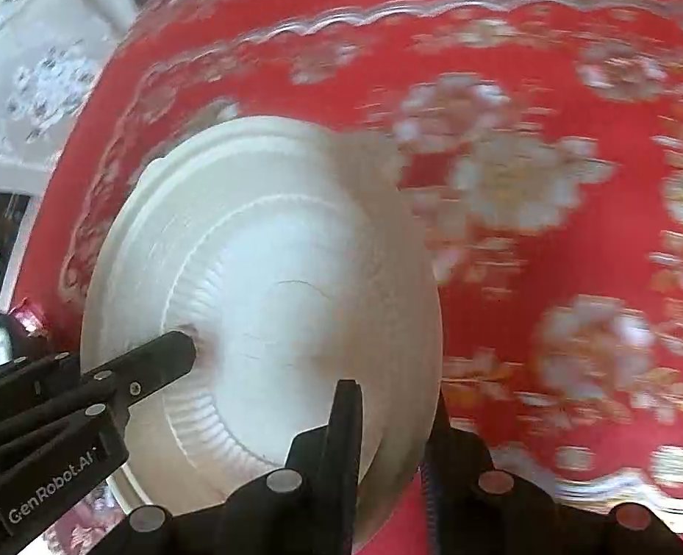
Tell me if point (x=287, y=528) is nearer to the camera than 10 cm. Yes.
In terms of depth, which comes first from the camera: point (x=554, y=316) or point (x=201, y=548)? point (x=201, y=548)
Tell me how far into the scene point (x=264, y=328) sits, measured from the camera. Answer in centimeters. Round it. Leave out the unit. 17
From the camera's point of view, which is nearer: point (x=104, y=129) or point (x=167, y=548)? point (x=167, y=548)
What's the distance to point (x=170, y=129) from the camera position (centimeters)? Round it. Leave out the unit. 37
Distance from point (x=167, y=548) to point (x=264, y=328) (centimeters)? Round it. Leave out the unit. 11
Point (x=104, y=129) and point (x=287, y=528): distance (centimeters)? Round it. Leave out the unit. 53
